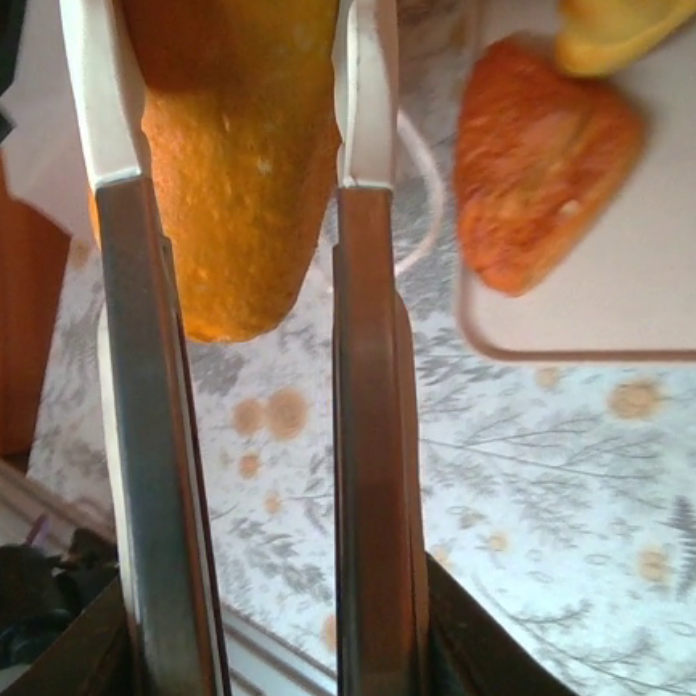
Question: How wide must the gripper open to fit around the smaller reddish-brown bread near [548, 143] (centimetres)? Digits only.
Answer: 8.7

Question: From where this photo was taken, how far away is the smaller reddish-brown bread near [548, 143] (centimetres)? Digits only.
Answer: 31.8

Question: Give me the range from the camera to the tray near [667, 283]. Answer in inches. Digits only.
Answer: 12.0

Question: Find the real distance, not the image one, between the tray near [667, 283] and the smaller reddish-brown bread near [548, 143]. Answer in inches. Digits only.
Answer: 3.6

